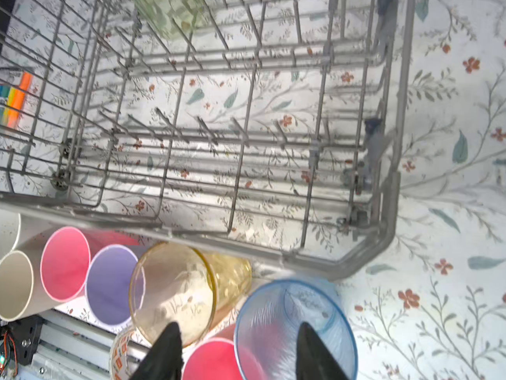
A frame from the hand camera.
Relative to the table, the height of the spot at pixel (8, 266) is 9.4 cm.
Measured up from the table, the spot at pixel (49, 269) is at 9.1 cm.
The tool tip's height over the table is 23.7 cm.
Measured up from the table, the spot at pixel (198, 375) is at 7.4 cm.
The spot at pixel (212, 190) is 0.0 cm above the table.
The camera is 33.3 cm above the table.
